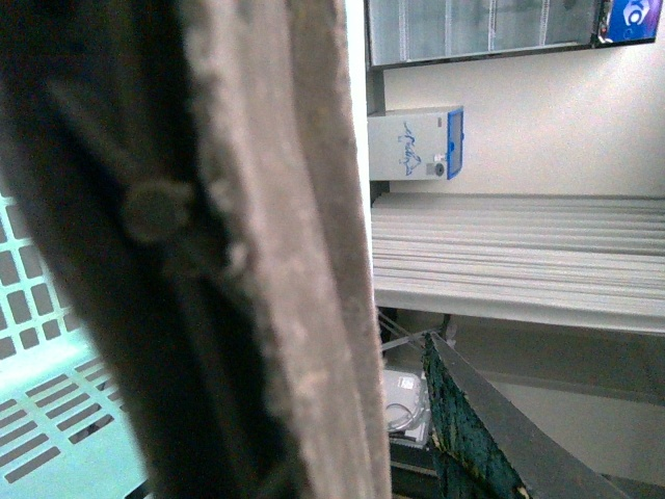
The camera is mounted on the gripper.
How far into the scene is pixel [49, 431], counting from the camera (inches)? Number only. 10.0
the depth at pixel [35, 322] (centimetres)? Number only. 28.0
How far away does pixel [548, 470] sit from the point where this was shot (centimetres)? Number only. 6.1
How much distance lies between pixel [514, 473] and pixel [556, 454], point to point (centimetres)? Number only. 0.8
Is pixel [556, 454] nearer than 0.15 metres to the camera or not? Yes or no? yes
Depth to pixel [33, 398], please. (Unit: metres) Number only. 0.275
